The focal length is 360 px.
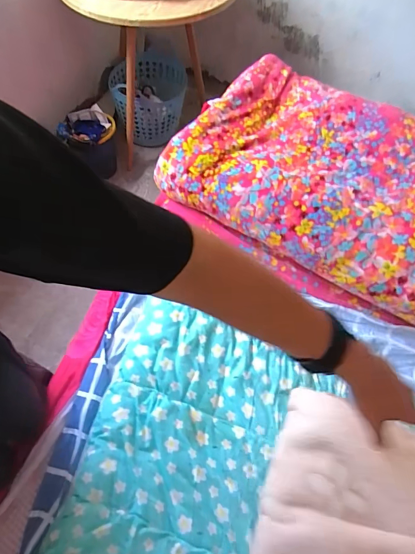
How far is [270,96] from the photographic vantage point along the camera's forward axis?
99.9 cm

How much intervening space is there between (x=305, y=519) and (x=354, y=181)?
69.5 cm

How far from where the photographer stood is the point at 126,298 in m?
0.900

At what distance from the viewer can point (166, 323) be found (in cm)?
82.1

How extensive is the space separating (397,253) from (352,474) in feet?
1.421

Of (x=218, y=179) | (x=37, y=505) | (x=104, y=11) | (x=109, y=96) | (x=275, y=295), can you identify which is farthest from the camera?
(x=109, y=96)

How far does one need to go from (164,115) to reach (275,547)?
152.8 cm

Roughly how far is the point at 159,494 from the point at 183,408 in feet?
0.505

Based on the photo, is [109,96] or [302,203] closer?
[302,203]

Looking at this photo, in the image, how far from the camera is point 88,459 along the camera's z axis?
707mm

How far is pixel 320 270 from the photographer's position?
2.926 feet

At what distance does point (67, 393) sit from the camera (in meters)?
0.833

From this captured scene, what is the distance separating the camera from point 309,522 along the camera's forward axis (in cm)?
64.7

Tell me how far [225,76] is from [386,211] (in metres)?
1.465

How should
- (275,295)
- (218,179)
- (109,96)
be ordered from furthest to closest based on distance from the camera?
1. (109,96)
2. (218,179)
3. (275,295)

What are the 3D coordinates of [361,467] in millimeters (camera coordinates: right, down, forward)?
(259, 323, 679)

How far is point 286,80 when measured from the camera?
3.373 feet

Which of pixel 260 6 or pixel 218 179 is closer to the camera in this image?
pixel 218 179

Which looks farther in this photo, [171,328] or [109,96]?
[109,96]

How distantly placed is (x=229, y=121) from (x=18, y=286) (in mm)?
1017

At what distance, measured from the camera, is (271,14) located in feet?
5.083

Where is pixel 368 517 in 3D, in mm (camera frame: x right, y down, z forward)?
(257, 387, 652)

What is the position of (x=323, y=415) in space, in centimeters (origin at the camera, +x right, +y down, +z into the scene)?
(20.3, 24.4, 69.5)
